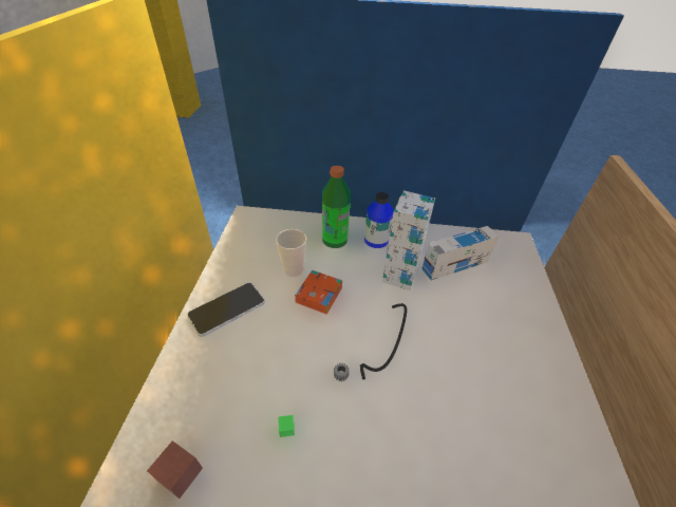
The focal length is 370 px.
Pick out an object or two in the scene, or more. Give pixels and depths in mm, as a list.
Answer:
- box (407, 239): 752 mm
- bottle (336, 209): 857 mm

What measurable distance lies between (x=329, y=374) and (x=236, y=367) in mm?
175

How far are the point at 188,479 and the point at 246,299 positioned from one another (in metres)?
0.348

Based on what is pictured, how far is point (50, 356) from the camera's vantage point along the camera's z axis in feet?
1.954

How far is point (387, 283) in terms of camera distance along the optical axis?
859 mm

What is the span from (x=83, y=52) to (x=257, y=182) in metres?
0.527

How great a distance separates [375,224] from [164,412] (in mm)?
577

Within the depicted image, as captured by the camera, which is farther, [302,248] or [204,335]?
[302,248]

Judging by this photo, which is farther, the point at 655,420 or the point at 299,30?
the point at 299,30

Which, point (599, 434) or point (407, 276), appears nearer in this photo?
point (599, 434)

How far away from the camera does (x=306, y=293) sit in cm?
79.7

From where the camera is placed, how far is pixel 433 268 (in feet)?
2.778

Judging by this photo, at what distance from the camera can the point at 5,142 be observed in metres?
0.489

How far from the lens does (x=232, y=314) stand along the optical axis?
0.775 meters

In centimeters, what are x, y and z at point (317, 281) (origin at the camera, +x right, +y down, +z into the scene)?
(-4.5, 6.2, 82.2)

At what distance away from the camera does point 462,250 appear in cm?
83.9

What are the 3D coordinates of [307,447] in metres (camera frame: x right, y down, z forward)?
(-0.049, 0.313, 0.601)

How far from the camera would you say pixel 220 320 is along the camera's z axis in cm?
76.3
